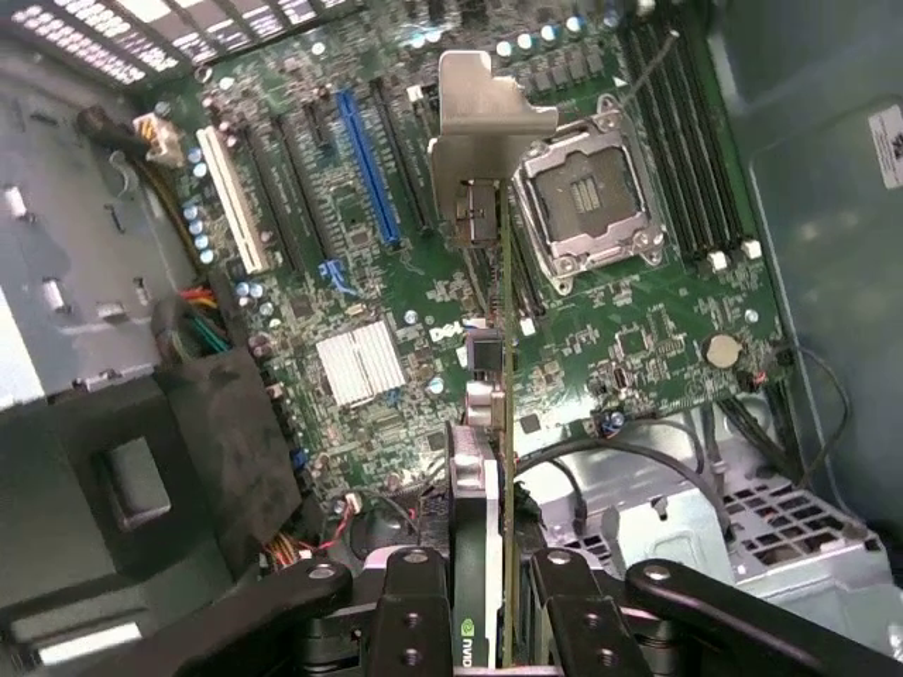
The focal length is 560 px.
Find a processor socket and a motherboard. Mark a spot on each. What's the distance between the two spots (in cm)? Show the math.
Processor socket: pixel (584, 191), depth ~ 32.4 cm
Motherboard: pixel (646, 309), depth ~ 33.3 cm
Difference across the image ~ 7.9 cm
Depth difference = 33.3 - 32.4 = 0.9 cm
Total distance = sqrt(difference across the image**2 + depth difference**2) = sqrt(7.9**2 + 0.9**2) = 8.0 cm
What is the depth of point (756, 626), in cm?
8.7
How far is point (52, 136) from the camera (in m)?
0.25
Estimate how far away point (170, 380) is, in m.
0.24
